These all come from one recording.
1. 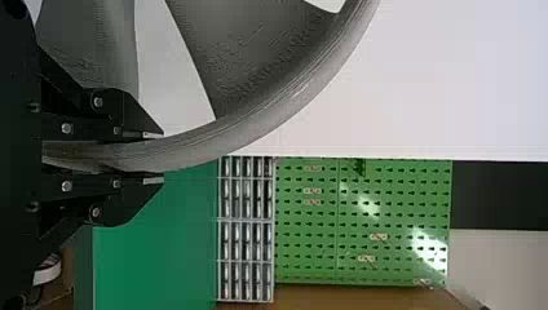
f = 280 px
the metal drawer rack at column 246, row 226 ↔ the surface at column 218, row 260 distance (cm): 17.5
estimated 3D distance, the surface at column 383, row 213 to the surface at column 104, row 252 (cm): 109.7
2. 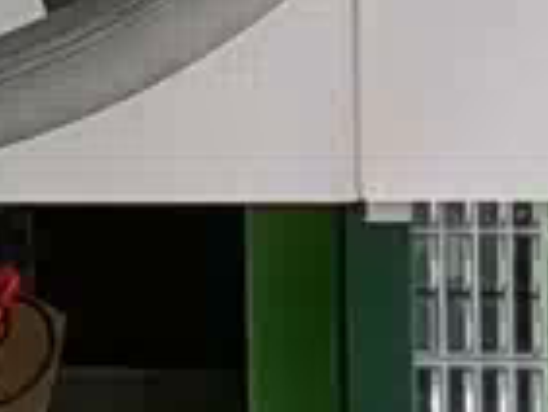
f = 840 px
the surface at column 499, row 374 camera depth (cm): 110.0
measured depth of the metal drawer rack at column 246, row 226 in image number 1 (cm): 108.7
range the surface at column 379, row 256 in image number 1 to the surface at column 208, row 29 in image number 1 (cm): 129.5
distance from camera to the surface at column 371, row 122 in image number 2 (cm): 37.1
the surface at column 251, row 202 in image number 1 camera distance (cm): 108.7
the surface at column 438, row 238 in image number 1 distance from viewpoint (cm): 121.3
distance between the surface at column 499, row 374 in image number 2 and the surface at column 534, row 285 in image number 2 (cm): 12.1
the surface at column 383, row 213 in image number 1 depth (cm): 122.2
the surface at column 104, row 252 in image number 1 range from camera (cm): 40.4
